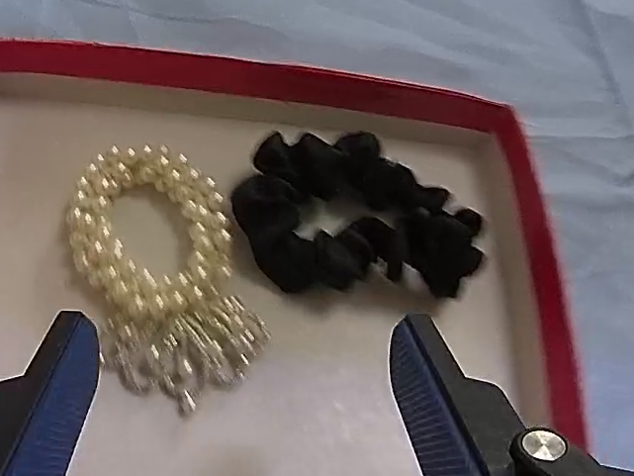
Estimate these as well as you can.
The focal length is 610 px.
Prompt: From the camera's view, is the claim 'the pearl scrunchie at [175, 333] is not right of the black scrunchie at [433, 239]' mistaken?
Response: No.

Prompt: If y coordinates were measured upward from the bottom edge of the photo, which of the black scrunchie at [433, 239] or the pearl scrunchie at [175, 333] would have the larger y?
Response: The black scrunchie.

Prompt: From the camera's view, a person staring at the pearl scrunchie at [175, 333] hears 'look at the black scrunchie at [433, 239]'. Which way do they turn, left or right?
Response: Right.

